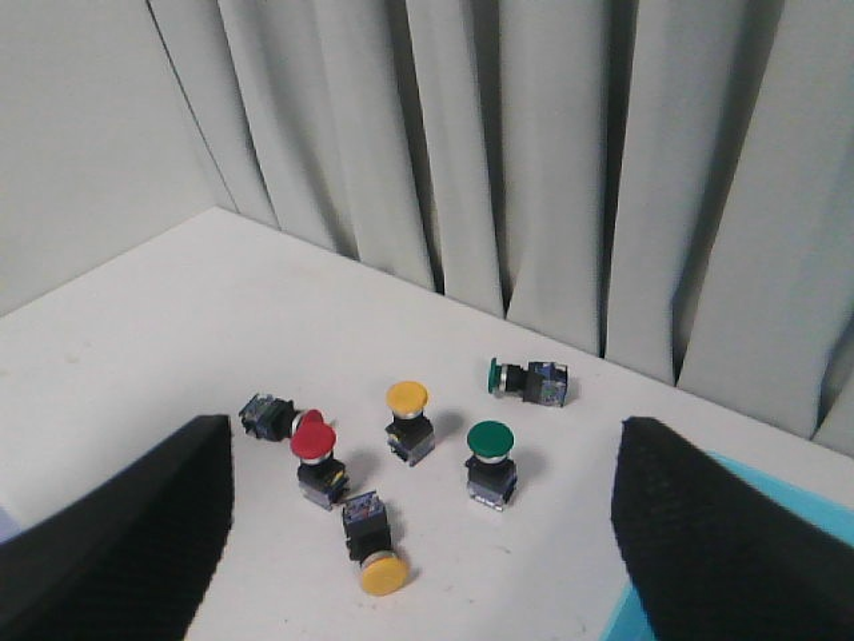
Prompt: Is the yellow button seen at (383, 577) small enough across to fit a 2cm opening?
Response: No

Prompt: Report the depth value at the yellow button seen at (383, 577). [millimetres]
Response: 514mm

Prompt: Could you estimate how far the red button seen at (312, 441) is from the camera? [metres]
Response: 0.558m

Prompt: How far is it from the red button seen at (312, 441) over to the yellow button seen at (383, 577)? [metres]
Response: 0.123m

